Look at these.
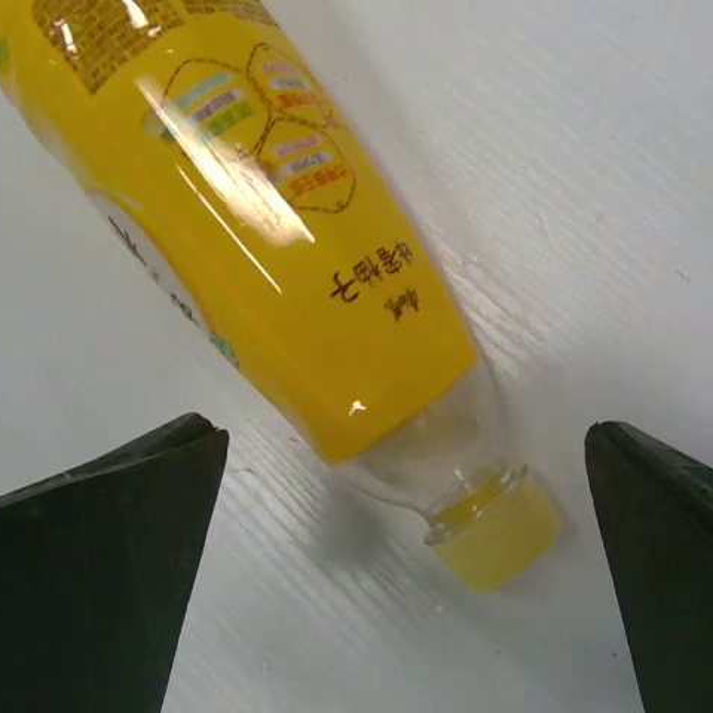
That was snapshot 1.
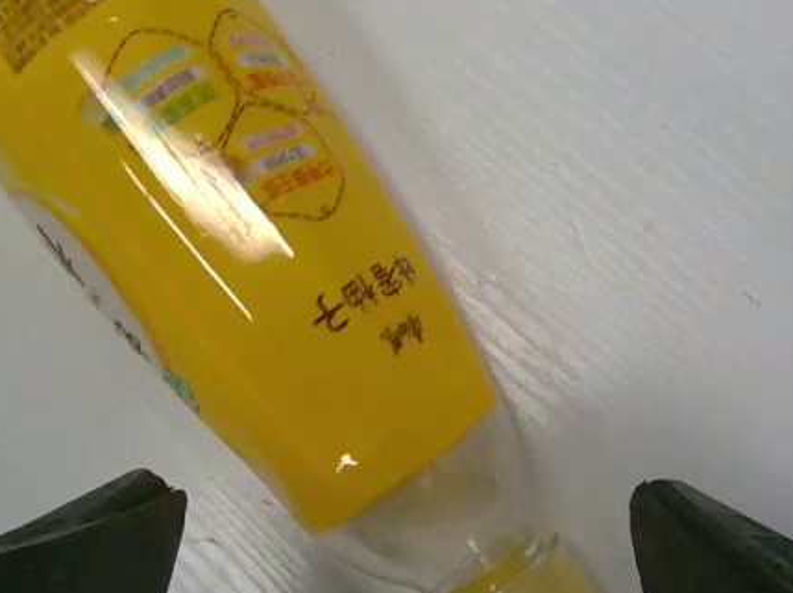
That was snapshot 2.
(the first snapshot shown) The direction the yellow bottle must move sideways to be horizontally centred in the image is right.
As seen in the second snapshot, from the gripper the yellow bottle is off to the left.
